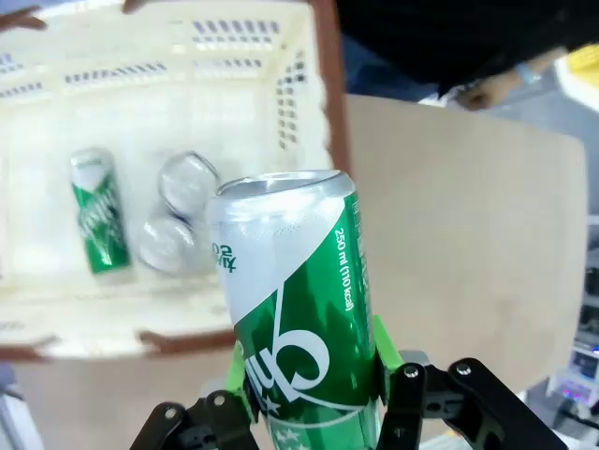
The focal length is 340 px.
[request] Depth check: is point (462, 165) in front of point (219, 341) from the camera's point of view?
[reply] No.
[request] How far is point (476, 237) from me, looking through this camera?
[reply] 54.7 centimeters.
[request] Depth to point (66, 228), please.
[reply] 34.2 centimeters.
